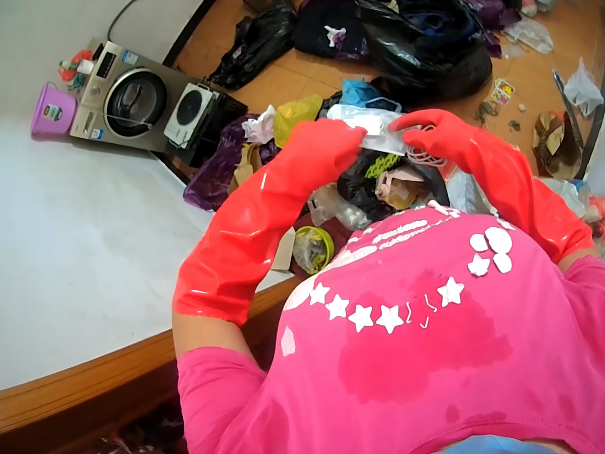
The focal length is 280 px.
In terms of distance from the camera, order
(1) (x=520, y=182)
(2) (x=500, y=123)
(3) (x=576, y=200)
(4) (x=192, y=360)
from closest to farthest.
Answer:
(4) (x=192, y=360) < (1) (x=520, y=182) < (3) (x=576, y=200) < (2) (x=500, y=123)

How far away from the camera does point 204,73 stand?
180.0cm

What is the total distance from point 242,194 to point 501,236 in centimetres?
31.3

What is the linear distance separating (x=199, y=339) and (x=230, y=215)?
169 millimetres

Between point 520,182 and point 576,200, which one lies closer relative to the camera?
point 520,182

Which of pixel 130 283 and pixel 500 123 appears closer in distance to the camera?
pixel 130 283

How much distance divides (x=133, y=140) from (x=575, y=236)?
7.344 feet

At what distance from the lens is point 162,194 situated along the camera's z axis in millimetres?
1498

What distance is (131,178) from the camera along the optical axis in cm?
148.3

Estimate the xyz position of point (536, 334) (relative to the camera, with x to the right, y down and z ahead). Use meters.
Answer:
(0.159, 0.076, 0.129)

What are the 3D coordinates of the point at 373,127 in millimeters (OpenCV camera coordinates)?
(110, -158, 409)

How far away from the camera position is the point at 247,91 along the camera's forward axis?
1.721m

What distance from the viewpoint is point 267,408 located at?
0.666 ft

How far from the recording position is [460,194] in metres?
1.187

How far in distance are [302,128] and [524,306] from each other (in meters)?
0.345

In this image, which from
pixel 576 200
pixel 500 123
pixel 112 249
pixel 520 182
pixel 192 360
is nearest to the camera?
pixel 192 360

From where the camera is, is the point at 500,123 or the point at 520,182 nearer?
the point at 520,182

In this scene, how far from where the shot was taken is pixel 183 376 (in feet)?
0.835

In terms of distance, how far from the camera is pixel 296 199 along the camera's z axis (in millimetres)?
375

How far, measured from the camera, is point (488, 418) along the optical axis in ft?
0.374

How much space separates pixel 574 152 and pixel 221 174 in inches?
80.13

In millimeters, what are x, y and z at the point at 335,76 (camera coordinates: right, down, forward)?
(177, -888, 1462)

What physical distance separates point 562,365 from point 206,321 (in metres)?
0.349
